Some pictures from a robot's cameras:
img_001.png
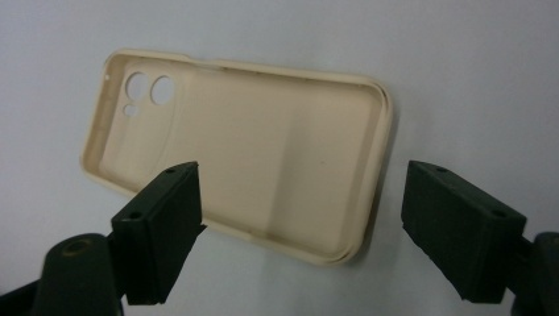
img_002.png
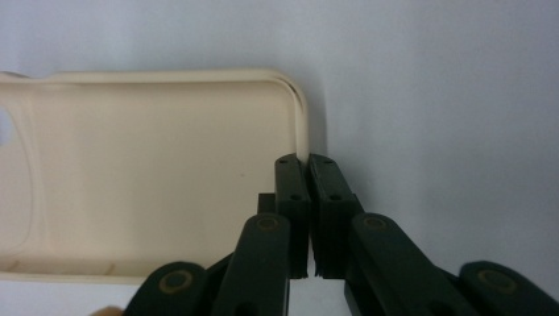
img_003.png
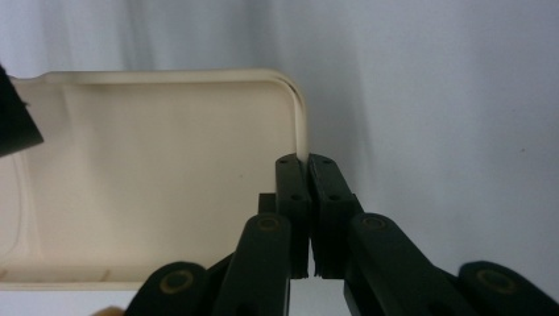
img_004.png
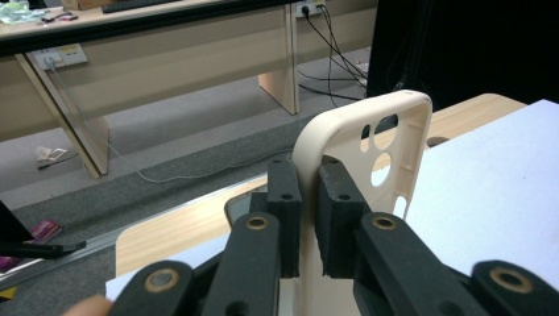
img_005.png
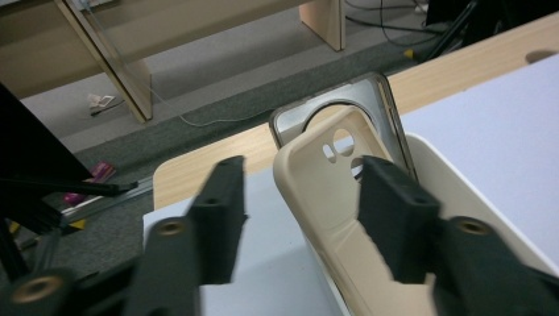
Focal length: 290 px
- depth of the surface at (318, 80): 1.563 meters
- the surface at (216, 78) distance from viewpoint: 1.786 meters
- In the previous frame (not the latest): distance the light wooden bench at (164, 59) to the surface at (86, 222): 0.858 meters
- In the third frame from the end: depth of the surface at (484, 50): 0.122 meters
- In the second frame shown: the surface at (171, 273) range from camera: 0.057 meters
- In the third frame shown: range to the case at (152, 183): 0.125 meters
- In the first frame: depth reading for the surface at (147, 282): 0.067 meters
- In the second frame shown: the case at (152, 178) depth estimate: 0.124 meters
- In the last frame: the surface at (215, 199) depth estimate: 0.077 meters
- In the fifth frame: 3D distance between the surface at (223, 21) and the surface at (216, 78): 0.424 meters
